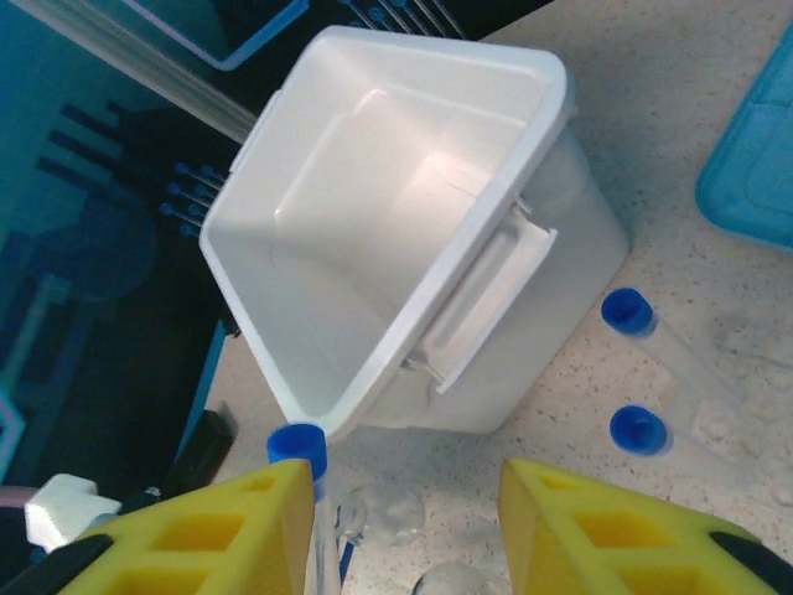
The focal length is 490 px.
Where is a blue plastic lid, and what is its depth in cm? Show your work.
Location: (626, 310)
Opposite edges: (609, 294), (648, 333)
Size in the image = sqrt((648 - 609)**2 + (333 - 294)**2) = 55 px
Actual size ~ 1.9 cm
Distance from the camera = focal length * actual size / size in the image = 490 * 1.9 / 55 = 16.9 cm
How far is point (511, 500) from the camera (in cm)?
8.5
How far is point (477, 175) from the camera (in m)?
0.478
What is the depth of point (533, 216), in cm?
25.0
